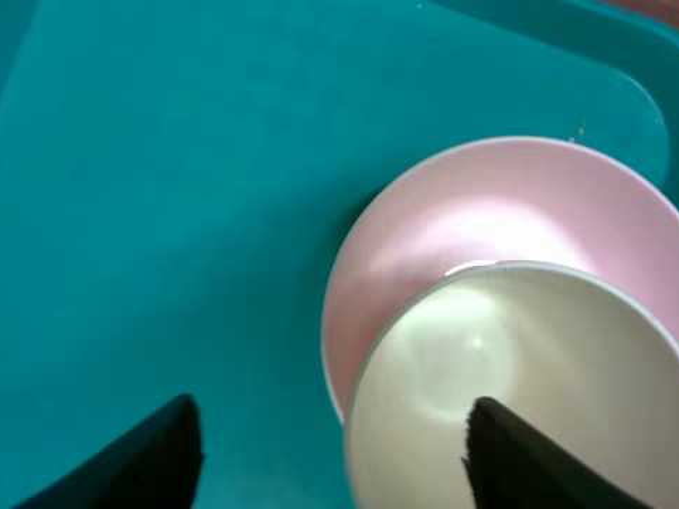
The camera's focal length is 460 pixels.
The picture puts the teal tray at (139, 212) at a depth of 19.4 centimetres.
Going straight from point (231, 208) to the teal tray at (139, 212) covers 4.0 centimetres.
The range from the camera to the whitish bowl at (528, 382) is 16.8 centimetres.
